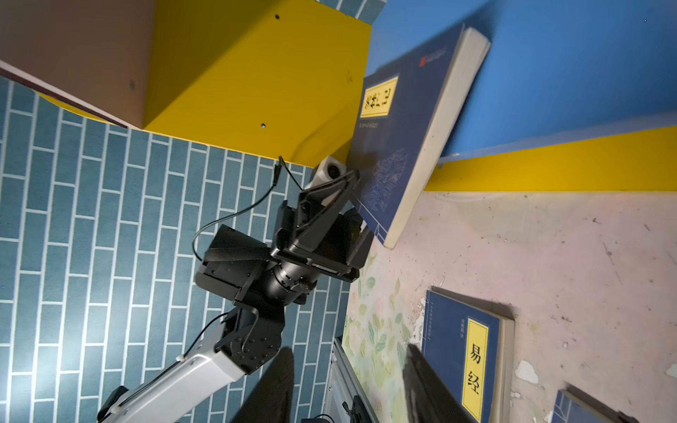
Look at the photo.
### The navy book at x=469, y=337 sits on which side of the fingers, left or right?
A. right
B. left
A

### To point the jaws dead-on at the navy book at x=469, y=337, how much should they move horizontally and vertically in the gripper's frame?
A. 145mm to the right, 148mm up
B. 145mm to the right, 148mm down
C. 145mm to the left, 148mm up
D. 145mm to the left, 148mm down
B

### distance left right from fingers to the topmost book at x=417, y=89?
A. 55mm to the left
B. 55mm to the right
B

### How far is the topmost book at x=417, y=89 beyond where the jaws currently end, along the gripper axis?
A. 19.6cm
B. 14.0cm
B

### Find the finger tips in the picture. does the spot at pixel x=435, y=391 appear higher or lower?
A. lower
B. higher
A

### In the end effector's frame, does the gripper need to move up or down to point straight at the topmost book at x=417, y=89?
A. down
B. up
B

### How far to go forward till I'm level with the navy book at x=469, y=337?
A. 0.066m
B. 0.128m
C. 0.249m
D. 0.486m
B

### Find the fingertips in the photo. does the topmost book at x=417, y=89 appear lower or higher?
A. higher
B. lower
A

